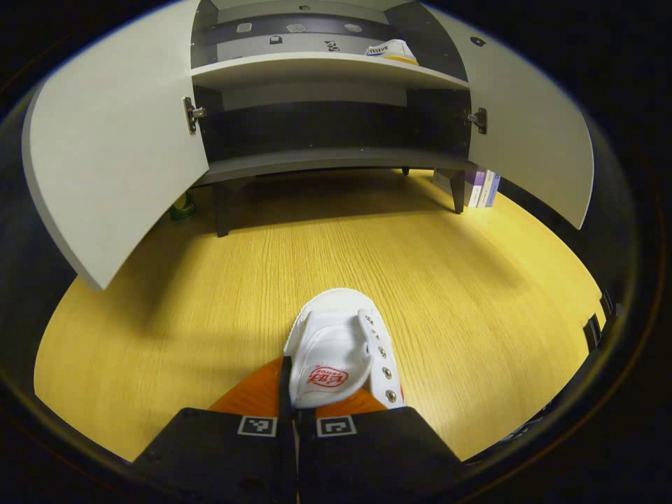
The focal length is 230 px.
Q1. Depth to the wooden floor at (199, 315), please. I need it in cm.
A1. 21.9

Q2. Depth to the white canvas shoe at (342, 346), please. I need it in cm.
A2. 14.0

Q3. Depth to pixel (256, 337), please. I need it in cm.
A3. 20.7

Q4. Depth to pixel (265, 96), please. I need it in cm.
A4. 38.3

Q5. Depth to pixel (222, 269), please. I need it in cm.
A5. 28.3

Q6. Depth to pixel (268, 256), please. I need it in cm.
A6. 30.8

